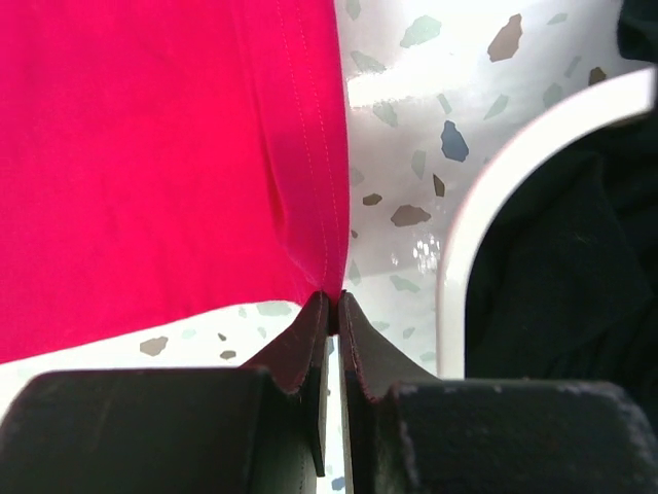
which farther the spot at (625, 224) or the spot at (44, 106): the spot at (44, 106)
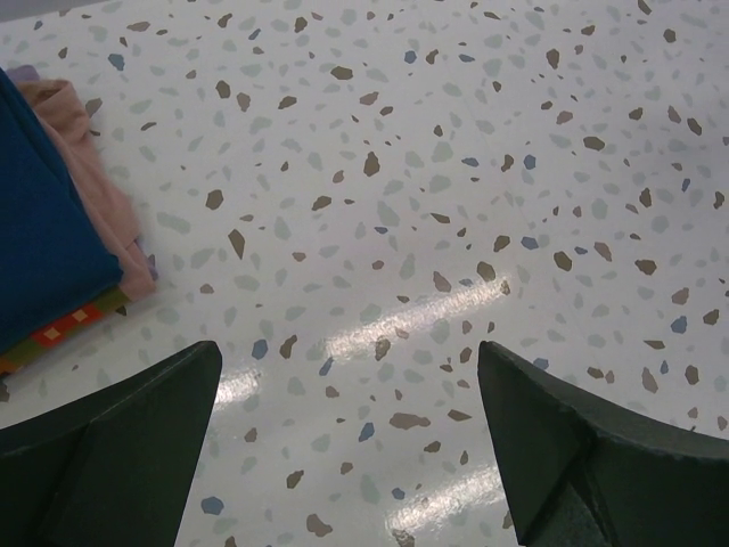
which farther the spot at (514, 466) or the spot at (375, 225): the spot at (375, 225)
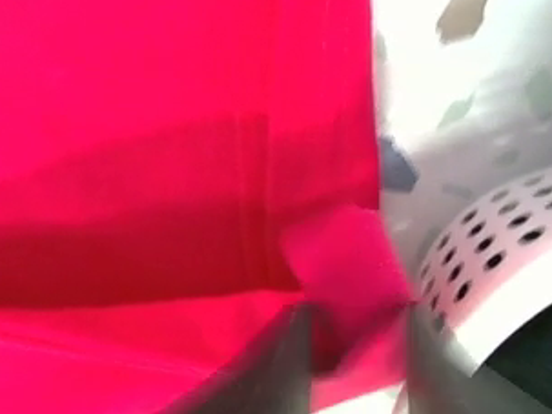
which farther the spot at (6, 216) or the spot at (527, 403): the spot at (6, 216)
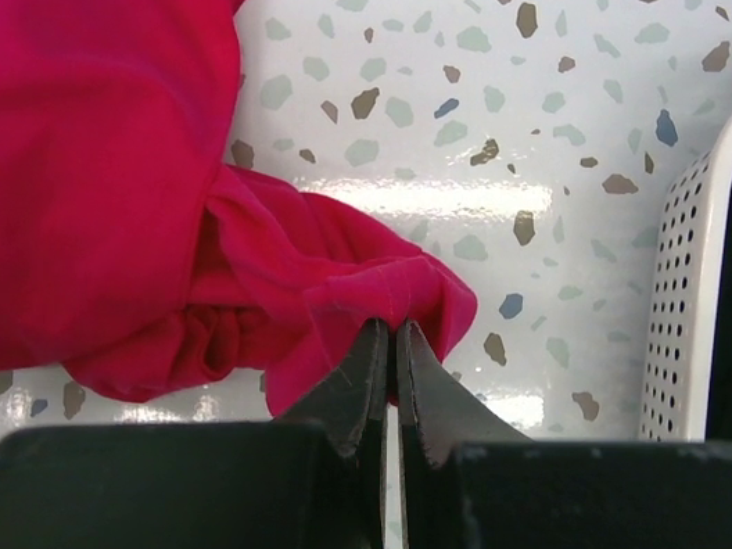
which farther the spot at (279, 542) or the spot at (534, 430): the spot at (534, 430)
